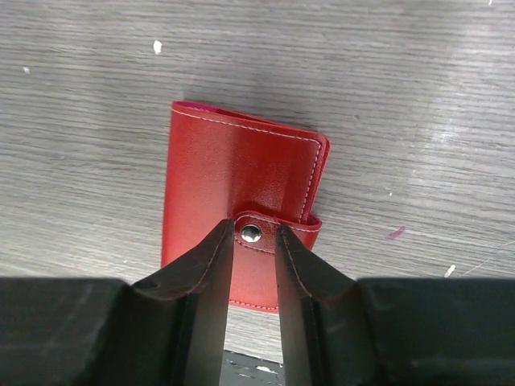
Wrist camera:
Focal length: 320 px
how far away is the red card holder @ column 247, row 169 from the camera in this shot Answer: 14.4 cm.
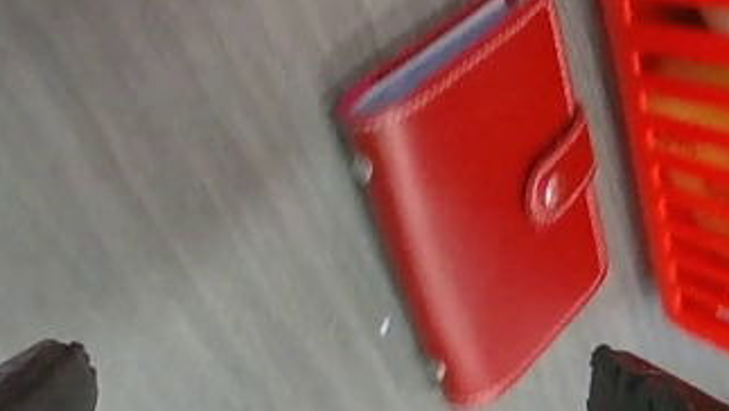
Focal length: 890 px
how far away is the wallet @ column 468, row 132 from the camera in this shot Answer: 23.5 cm.
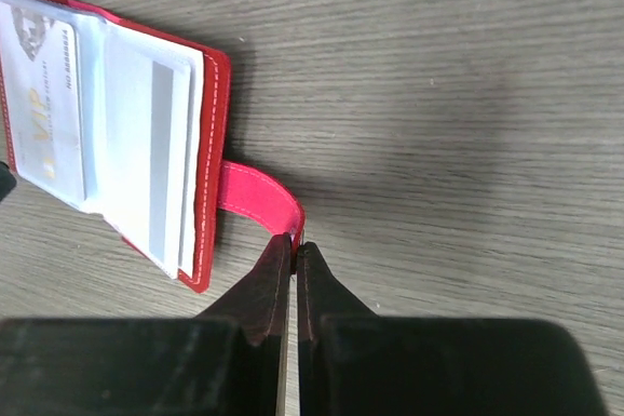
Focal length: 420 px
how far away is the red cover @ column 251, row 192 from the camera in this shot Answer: 16.4 cm.
